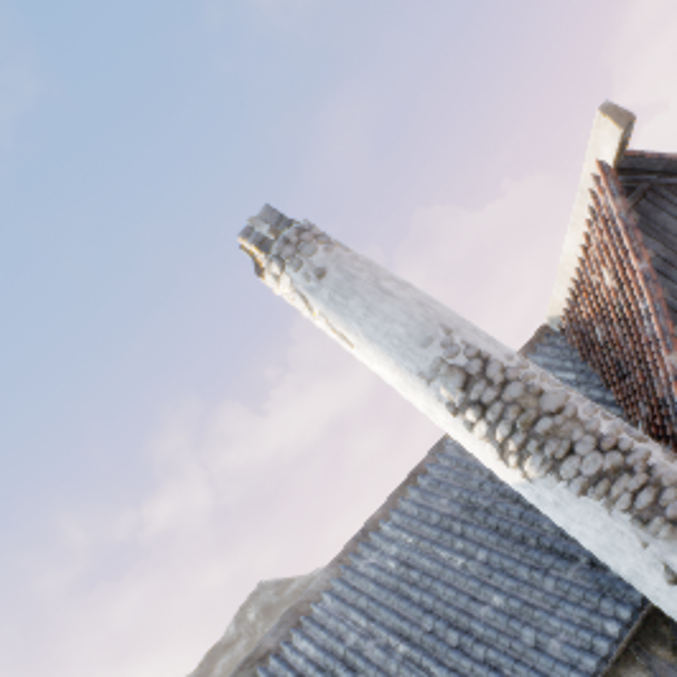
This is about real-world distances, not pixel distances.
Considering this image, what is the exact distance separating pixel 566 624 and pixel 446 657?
1310 mm

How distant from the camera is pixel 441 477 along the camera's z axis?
9.75 metres

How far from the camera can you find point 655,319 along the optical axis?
24.0 ft

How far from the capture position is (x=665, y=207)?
8274 mm

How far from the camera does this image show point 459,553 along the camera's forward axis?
848 centimetres

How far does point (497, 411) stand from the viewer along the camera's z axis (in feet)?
22.6

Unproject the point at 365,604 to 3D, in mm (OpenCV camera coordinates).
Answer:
(291, 2941, 8726)

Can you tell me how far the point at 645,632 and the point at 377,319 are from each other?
3.78 m

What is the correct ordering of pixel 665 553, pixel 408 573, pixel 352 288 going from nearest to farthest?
pixel 665 553, pixel 352 288, pixel 408 573

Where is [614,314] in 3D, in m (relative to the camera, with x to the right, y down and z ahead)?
(2.96, -0.26, 8.57)

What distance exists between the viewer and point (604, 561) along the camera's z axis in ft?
21.6

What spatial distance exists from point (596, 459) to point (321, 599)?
13.7 feet

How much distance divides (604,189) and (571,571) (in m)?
3.83

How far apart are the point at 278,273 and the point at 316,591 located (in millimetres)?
3723

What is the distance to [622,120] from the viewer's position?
7.85m

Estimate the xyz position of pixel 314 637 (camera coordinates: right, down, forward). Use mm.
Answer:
(-277, 3351, 8850)

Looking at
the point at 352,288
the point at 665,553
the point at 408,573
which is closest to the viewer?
the point at 665,553

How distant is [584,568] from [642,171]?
407 centimetres

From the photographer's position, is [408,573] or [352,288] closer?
[352,288]

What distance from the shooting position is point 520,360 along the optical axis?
7.19m

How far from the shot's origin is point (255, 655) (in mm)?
9041
